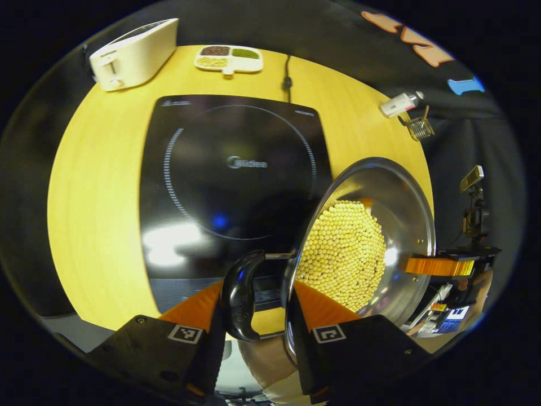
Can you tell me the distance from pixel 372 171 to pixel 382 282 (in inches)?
7.30

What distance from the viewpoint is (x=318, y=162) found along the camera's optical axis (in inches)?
10.31

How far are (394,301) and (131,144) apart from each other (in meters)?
0.50

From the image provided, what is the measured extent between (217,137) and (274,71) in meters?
0.29

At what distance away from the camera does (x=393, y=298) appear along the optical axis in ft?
0.62

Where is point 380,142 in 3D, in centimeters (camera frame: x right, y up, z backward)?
(30.0, 18.5, -39.9)

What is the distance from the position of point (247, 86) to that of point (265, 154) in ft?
0.68

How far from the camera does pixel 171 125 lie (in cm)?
20.1

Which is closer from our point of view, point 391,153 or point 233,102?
point 233,102

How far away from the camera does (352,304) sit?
18.2cm

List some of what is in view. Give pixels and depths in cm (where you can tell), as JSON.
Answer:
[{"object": "white tube", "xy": [399, 104]}, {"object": "small divided dish", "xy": [229, 57]}, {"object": "white appliance", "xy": [134, 53]}, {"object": "black induction cooktop", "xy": [213, 175], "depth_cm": 21.2}, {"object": "small wire basket", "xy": [420, 128]}, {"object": "yellow wooden bench", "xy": [89, 197]}]

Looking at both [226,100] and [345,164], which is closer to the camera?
[226,100]

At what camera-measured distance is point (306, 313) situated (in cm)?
8.4

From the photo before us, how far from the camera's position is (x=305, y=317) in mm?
79

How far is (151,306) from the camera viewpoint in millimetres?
175

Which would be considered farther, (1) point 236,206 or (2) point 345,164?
(2) point 345,164

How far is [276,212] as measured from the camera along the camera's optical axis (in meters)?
0.23

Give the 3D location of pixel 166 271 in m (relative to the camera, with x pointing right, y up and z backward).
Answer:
(-0.128, -0.096, -0.181)
